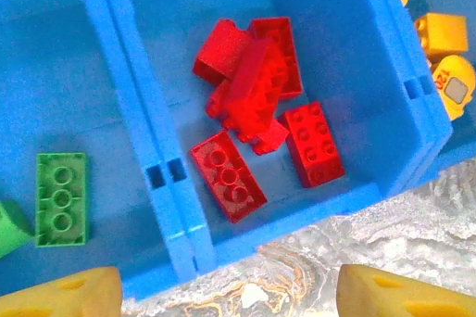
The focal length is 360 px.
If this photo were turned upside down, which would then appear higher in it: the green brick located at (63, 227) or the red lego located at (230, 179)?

the green brick

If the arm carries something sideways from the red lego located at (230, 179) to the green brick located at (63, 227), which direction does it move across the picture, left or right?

left

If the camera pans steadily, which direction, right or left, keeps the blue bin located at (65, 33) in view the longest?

left

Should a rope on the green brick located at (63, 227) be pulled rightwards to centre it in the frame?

yes

